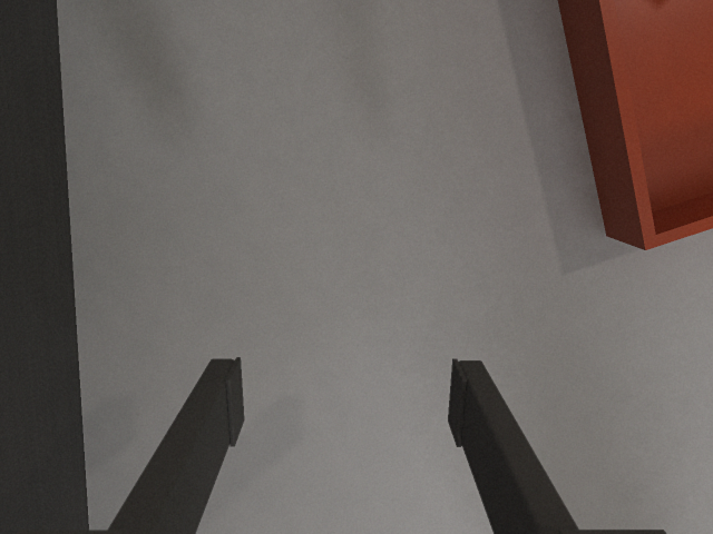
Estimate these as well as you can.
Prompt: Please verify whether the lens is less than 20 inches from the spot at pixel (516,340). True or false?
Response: true

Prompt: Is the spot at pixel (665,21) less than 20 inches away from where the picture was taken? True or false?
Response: true

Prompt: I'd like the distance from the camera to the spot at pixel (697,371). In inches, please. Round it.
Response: 10 inches

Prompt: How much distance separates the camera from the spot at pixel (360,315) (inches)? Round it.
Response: 9 inches

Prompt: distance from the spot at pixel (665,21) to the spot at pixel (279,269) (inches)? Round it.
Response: 8 inches

